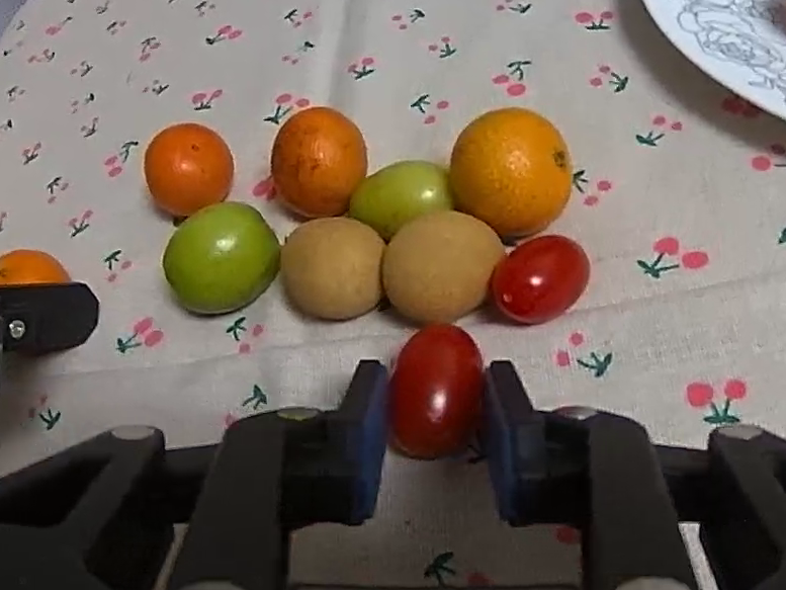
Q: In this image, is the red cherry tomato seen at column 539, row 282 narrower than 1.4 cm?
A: nope
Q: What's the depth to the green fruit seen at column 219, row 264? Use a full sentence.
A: The green fruit seen at column 219, row 264 has a depth from the camera of 19.7 cm.
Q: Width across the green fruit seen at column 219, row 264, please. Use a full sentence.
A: The true width of the green fruit seen at column 219, row 264 is 3.3 cm.
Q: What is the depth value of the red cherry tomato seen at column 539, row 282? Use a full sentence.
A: The camera depth at the red cherry tomato seen at column 539, row 282 is 17.2 cm.
